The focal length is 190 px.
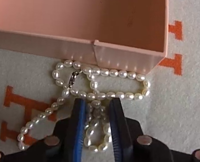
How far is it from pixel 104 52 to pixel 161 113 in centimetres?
6.4

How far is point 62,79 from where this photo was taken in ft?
0.444

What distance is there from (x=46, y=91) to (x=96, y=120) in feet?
0.137

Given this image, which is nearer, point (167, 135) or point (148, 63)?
point (148, 63)

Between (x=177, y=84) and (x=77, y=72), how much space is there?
0.239ft

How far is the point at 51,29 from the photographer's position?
14.0cm

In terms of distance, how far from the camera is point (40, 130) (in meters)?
0.131

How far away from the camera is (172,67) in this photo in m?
0.133

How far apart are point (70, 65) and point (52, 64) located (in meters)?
0.014

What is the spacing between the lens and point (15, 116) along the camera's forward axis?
0.438 feet

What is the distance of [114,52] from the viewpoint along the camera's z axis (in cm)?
9.4

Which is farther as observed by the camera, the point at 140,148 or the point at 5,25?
the point at 5,25

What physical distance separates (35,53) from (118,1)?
76mm

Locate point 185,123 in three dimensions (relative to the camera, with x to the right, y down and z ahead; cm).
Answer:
(6.1, 3.2, 12.6)

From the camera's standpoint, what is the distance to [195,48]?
0.438 feet

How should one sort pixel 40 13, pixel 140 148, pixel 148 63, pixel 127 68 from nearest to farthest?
pixel 140 148
pixel 148 63
pixel 127 68
pixel 40 13

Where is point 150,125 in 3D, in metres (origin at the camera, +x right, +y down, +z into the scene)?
(0.035, 0.032, 0.128)

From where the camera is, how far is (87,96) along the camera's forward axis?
0.436ft

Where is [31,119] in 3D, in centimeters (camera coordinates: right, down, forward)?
(-5.0, 2.9, 13.3)

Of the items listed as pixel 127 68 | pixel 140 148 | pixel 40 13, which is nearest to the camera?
pixel 140 148

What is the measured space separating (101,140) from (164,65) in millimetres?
69

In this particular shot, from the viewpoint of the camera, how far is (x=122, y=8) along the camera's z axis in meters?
0.138
